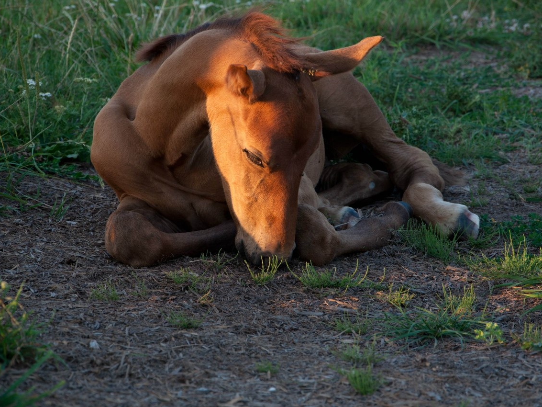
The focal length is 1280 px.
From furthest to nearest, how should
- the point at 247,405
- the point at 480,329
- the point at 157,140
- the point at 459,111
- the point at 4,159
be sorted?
the point at 459,111
the point at 4,159
the point at 157,140
the point at 480,329
the point at 247,405

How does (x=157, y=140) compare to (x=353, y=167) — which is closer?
(x=157, y=140)

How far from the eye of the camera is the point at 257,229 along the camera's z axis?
6.59m

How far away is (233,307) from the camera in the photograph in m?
6.31

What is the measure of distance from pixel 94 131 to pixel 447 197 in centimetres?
317

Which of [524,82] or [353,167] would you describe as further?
[524,82]

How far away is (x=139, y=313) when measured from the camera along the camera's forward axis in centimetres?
598

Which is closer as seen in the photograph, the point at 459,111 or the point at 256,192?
the point at 256,192

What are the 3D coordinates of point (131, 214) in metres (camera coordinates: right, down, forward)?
(-0.80, 0.06, 7.32)

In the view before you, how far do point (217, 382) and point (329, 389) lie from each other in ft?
1.40

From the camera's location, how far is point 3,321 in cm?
527

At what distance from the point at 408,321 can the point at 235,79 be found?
1399mm

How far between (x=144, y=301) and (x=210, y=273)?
0.79 m

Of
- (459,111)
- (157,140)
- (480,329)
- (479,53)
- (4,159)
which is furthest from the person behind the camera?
(479,53)

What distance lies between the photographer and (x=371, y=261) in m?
7.68

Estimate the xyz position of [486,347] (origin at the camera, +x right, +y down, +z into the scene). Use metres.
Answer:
(0.95, 0.64, 5.65)

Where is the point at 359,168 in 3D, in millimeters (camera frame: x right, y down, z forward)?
(713, -283, 10310)

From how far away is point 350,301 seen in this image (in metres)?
6.56

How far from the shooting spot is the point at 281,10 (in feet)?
53.5

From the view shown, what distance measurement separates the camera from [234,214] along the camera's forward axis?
269 inches

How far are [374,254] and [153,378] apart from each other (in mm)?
3139

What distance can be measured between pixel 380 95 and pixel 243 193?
6517 millimetres

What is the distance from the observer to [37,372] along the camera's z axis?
185 inches
